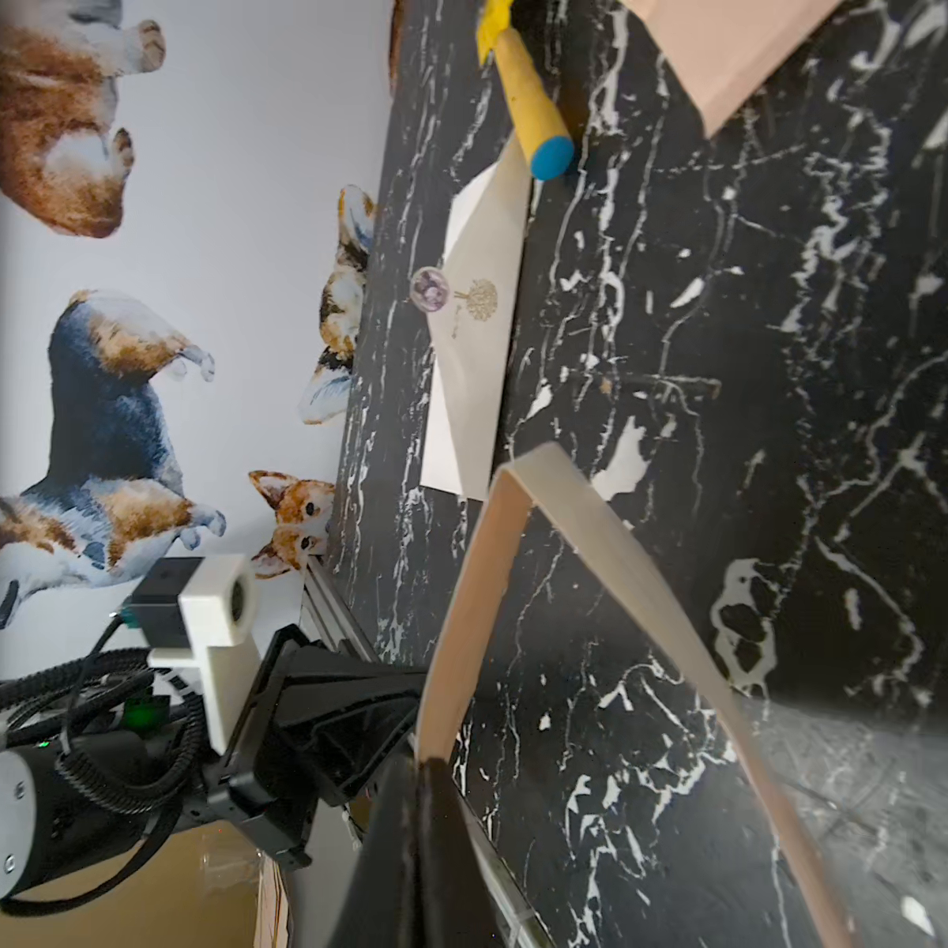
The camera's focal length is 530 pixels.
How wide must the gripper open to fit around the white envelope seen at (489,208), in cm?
Approximately 4.7 cm.
